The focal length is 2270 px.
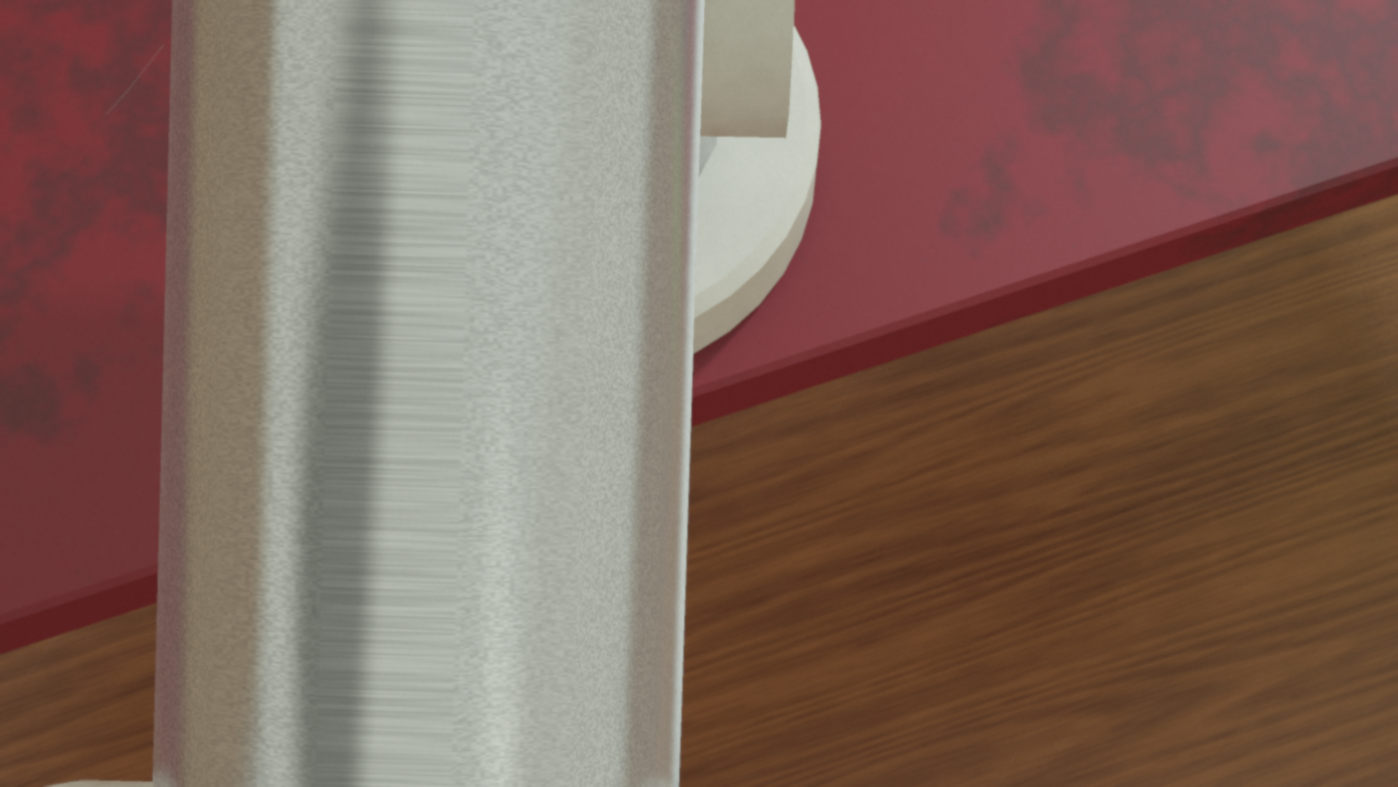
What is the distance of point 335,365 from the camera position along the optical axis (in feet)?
0.989

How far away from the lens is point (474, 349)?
0.992ft

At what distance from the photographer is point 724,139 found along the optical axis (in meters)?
0.625

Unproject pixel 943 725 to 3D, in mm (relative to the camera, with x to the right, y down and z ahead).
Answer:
(156, 212, 1445)

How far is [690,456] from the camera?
150.5 centimetres

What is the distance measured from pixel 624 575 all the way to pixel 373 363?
0.047 m

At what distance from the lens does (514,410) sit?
30.5 centimetres

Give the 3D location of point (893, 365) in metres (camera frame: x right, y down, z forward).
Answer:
(0.131, -0.019, 1.526)

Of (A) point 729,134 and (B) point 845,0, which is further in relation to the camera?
(B) point 845,0

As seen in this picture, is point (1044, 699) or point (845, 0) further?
point (1044, 699)

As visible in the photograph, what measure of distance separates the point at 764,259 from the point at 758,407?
0.900 m

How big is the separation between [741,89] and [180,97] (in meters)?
0.203

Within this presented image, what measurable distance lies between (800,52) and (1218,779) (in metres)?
0.917

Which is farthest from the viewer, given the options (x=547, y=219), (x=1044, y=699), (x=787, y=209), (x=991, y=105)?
(x=1044, y=699)

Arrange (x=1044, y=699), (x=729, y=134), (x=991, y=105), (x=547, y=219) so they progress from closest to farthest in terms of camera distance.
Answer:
(x=547, y=219), (x=729, y=134), (x=991, y=105), (x=1044, y=699)

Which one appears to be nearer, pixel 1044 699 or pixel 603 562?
pixel 603 562

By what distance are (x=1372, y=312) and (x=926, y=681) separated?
40.1cm

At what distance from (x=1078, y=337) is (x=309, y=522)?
126.8 cm

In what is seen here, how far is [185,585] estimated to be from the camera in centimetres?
31.7

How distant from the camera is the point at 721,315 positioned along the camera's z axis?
24.55 inches

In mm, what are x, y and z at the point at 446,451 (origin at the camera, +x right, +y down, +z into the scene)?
(-34, 8, 302)

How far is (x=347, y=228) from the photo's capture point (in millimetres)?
301

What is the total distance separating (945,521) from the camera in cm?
148.9
